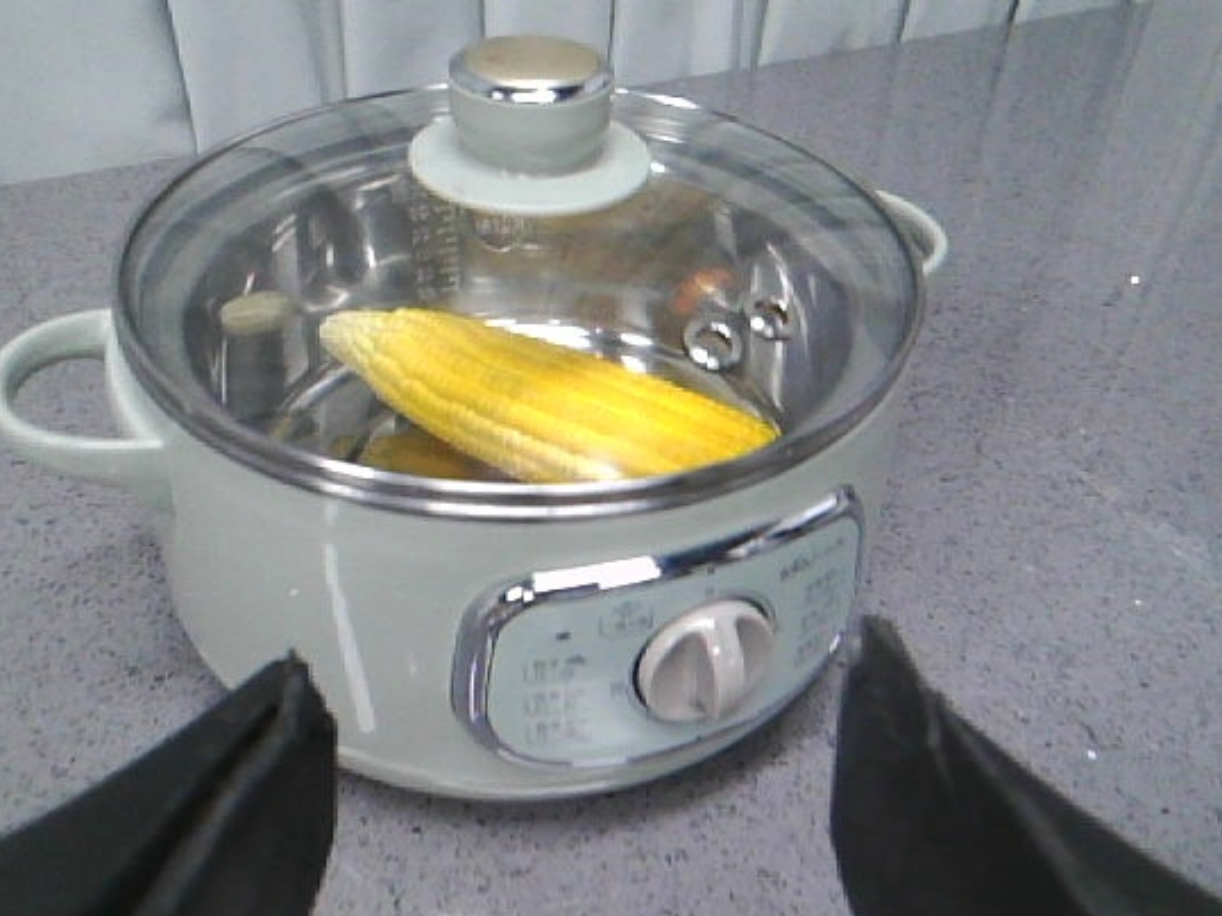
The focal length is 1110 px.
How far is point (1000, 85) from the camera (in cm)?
81.6
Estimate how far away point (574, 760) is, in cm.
29.8
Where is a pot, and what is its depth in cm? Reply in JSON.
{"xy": [506, 635], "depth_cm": 26.9}
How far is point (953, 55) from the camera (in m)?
0.860
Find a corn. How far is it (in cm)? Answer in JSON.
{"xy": [552, 413], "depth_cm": 35.2}
